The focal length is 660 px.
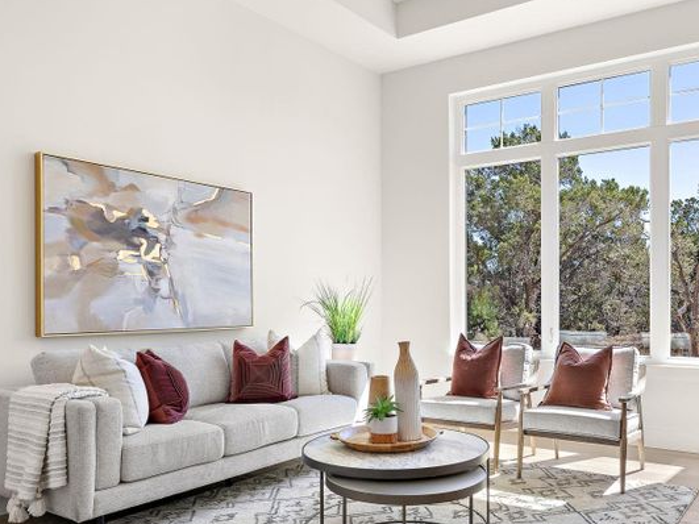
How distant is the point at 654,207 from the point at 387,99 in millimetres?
2893

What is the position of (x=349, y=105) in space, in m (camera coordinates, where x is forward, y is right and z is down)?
(6.41, 0.02, -1.48)

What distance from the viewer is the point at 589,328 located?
542cm

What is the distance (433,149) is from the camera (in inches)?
251

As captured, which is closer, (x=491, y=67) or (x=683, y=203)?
(x=683, y=203)

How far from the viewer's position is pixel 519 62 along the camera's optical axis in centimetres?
585

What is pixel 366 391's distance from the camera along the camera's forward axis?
5222 mm

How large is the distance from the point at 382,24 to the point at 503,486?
3.89 m

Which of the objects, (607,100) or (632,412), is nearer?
(632,412)

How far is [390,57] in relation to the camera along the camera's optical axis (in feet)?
20.8

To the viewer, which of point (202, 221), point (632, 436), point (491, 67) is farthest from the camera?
point (491, 67)

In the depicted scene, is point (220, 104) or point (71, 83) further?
point (220, 104)

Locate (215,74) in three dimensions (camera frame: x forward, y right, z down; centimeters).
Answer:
(517, -99, -140)

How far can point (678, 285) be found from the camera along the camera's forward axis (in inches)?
195

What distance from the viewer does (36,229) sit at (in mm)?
4045

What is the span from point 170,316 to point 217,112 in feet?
5.27

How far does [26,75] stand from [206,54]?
138cm

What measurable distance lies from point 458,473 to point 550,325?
301 centimetres

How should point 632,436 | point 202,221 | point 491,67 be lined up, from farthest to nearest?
point 491,67 > point 202,221 > point 632,436

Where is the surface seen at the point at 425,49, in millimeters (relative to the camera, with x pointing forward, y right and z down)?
(6108, 714, -1941)

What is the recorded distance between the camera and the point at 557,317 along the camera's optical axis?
561 cm

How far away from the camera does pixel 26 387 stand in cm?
344

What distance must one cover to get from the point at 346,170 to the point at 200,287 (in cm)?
209
